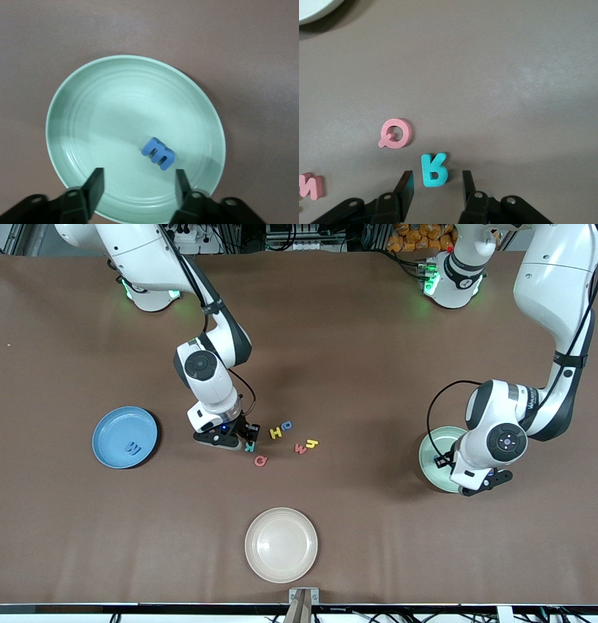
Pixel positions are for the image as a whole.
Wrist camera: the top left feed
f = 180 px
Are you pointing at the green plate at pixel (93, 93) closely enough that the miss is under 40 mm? No.
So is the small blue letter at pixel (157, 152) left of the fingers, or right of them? right
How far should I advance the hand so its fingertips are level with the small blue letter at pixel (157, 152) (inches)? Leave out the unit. 1.7
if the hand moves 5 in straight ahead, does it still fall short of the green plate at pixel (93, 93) No.
